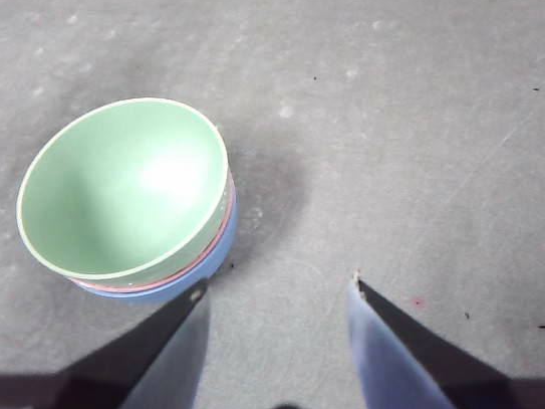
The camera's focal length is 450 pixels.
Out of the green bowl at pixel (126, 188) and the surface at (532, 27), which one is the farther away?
surface at (532, 27)

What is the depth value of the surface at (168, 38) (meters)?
0.501

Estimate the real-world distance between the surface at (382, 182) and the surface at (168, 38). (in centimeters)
29.4

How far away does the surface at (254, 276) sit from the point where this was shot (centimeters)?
34.8

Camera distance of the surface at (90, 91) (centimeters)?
47.5

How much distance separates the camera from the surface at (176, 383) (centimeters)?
9.8

